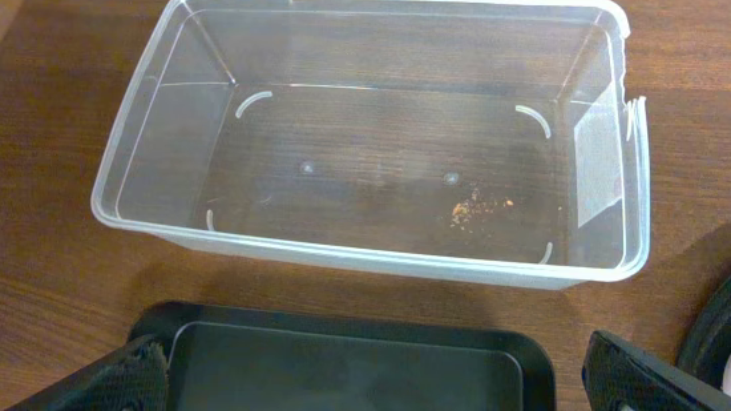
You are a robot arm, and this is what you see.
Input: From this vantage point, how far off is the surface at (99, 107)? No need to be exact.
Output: approximately 42 centimeters
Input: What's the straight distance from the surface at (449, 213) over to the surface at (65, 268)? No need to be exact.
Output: approximately 32 centimeters
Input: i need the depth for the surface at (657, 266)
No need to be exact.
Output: approximately 30 centimeters
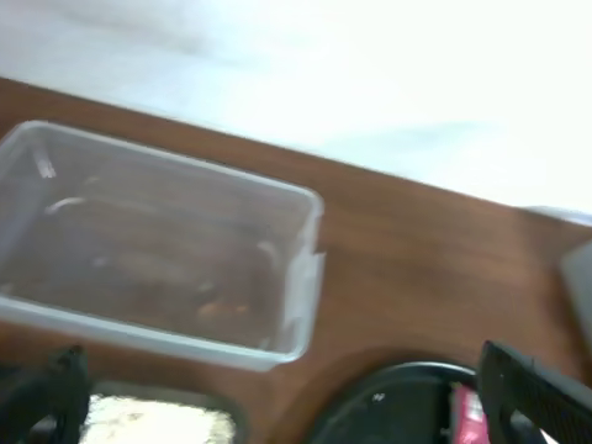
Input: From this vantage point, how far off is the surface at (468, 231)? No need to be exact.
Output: approximately 61 centimeters
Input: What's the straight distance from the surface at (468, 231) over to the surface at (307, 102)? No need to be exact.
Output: approximately 31 centimeters
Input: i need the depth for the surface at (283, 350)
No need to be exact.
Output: approximately 39 centimeters
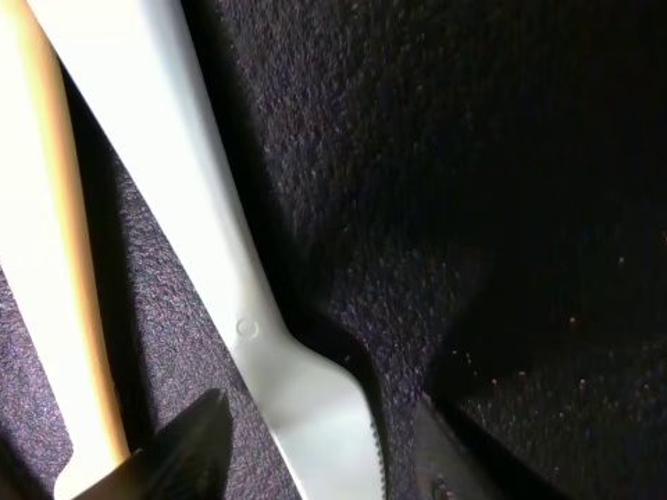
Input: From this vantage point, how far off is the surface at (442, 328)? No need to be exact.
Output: approximately 9 centimeters
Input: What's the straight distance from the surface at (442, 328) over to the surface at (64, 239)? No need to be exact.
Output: approximately 8 centimeters
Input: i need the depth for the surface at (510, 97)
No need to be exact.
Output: approximately 8 centimeters
